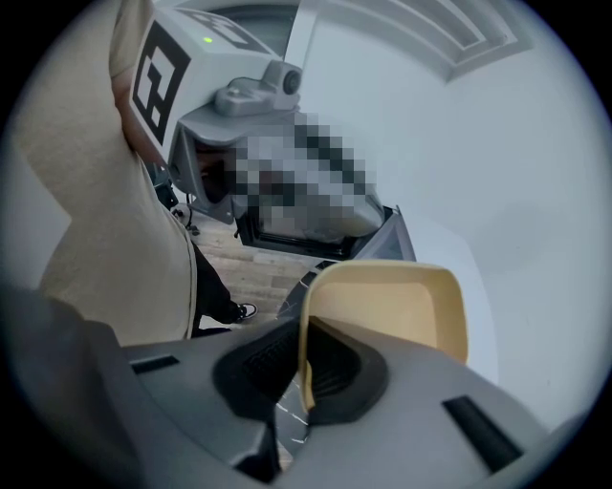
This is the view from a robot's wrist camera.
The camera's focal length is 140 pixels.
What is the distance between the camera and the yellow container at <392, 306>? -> 12.9 cm from the camera.
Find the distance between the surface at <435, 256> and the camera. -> I'd say 21.6 cm.
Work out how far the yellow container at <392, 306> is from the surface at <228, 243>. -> 133.0 cm
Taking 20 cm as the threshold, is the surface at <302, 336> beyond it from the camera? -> No.
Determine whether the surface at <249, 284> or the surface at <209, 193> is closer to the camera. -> Should be the surface at <209, 193>.
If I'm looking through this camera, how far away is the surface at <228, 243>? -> 119.5 cm or so.
